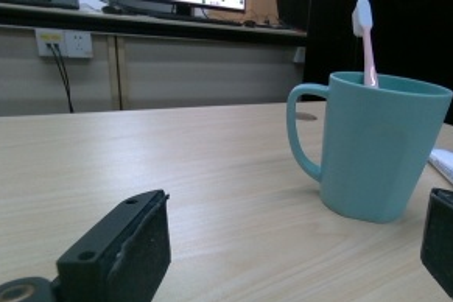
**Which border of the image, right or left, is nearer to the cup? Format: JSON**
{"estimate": "right"}

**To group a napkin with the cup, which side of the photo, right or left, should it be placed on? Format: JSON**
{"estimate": "right"}

